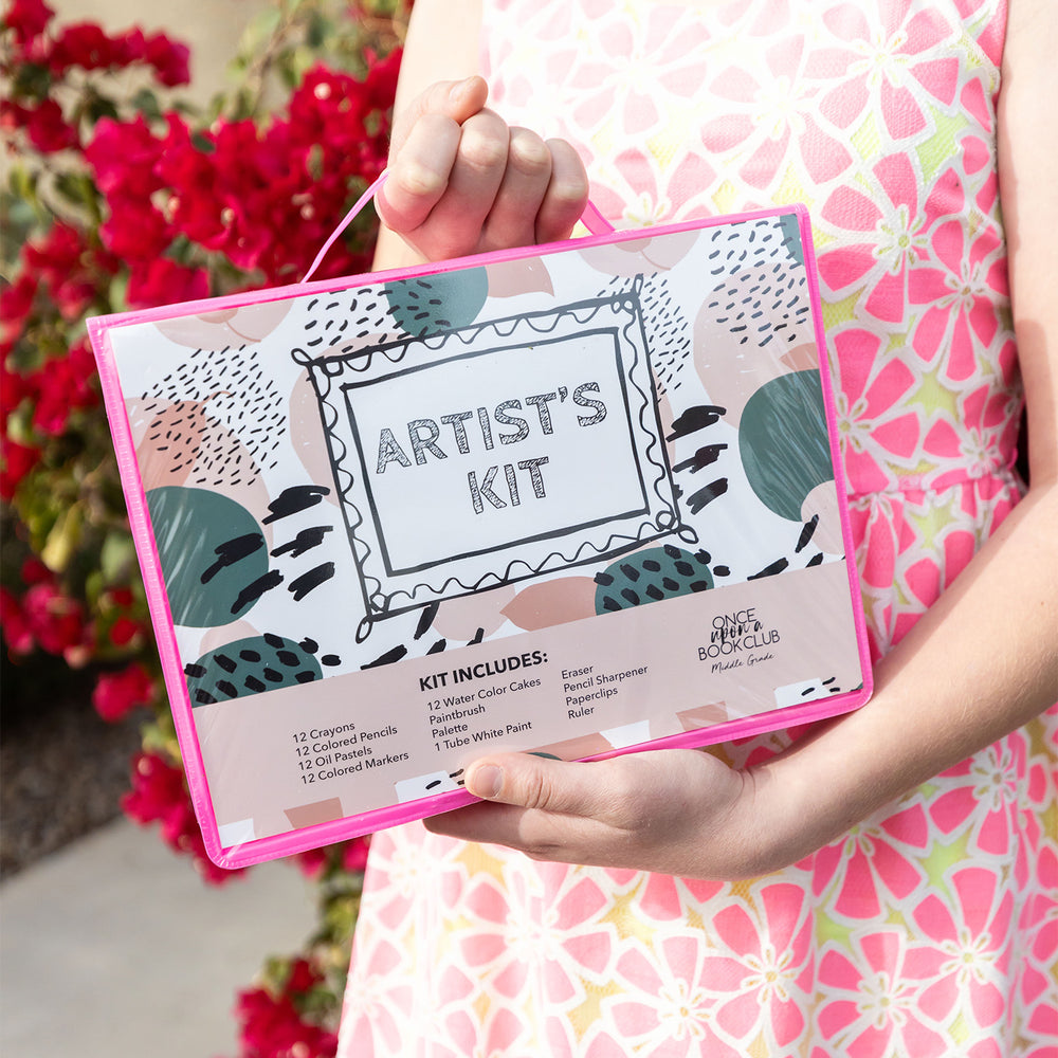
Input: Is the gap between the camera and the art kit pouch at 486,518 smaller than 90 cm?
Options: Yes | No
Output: Yes
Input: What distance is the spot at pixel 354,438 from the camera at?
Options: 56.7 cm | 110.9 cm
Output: 56.7 cm
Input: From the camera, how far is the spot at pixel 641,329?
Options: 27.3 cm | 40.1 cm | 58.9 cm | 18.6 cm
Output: 58.9 cm
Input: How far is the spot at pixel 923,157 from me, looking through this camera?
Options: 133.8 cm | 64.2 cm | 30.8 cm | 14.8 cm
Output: 64.2 cm
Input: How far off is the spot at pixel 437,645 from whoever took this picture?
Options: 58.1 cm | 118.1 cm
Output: 58.1 cm
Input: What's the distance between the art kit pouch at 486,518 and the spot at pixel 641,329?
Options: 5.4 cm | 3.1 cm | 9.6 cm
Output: 9.6 cm
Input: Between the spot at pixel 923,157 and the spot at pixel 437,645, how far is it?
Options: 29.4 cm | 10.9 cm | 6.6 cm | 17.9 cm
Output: 29.4 cm
